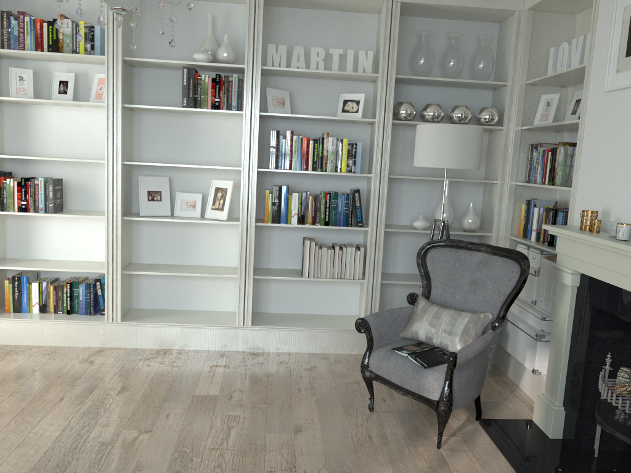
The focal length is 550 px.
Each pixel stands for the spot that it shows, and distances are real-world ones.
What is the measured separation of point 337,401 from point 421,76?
2.47 m

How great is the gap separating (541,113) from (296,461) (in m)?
2.89

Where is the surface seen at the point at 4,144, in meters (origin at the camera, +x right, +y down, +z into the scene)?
(-2.40, -0.71, 4.22)

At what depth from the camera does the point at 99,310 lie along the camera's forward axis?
4.34m

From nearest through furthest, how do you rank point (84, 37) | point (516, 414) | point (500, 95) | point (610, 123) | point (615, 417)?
point (615, 417) → point (610, 123) → point (516, 414) → point (84, 37) → point (500, 95)

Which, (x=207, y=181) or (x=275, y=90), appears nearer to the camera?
(x=275, y=90)

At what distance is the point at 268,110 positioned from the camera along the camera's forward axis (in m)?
4.03

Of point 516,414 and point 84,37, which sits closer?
point 516,414

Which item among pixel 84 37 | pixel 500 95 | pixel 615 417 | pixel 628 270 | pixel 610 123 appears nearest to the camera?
pixel 628 270

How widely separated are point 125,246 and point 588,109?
3309 millimetres

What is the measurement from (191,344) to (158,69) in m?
2.13

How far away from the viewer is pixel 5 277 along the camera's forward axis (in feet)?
14.2

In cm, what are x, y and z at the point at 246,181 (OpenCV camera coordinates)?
(-51, -40, 401)

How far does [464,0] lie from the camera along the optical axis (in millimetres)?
3926

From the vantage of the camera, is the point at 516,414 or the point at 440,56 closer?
the point at 516,414

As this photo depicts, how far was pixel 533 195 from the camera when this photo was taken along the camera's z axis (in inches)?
163

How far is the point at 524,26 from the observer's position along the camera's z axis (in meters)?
3.97

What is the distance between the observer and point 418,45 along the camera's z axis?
4.14 metres

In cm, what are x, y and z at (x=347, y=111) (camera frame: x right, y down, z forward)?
(24, -94, 411)

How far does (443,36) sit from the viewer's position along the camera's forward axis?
4.33 m

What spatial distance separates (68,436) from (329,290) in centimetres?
231

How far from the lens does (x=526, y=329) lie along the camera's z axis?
3.61m

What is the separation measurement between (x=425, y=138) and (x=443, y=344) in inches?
50.5
